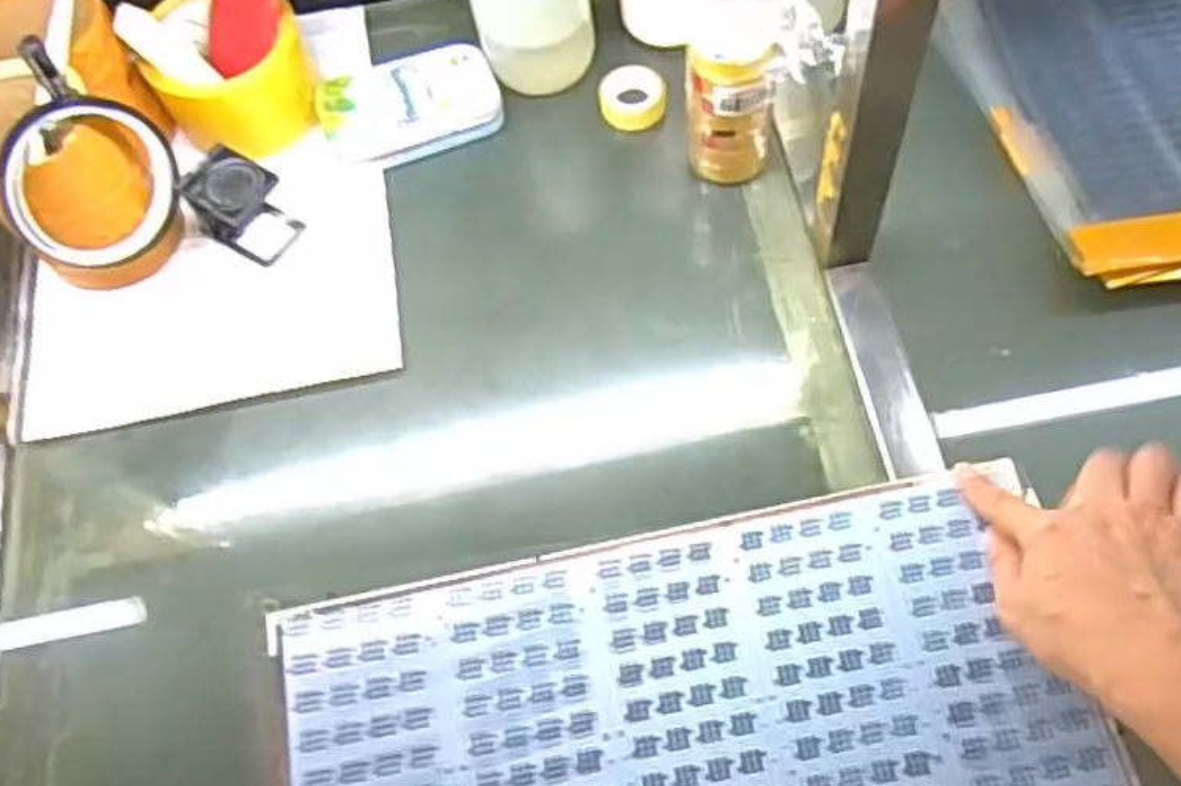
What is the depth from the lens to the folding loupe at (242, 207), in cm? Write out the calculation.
Edges: (183, 174), (289, 249)
Real size across the line of sight ≈ 7.6 cm
Size in pixels = √((289 − 183)² + (249 − 174)²) = 130 px
Focal length ≈ 940 px
Depth = focal length × real size / size in pixels = 940 × 7.6 / 130 = 55.0 cm
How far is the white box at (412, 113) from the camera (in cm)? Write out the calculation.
Edges: (324, 134), (498, 82)
Real size across the line of sight ≈ 11.5 cm
Size in pixels = √((498 − 324)² + (134 − 82)²) = 182 px
Depth = focal length × real size / size in pixels = 940 × 11.5 / 182 = 59.4 cm
